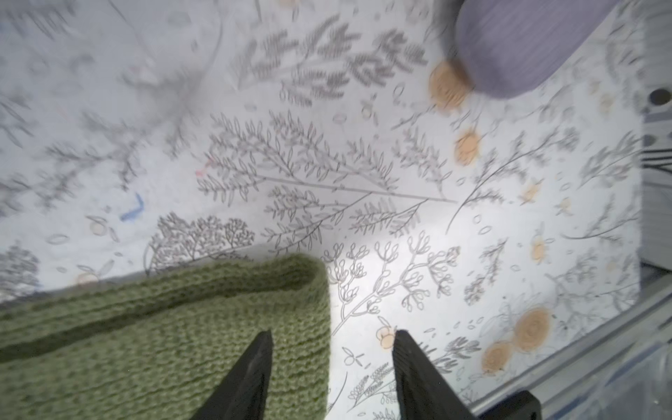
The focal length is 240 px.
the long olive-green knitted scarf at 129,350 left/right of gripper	Left.
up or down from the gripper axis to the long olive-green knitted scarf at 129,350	Down.
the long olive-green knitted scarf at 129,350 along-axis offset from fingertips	1.3 cm.
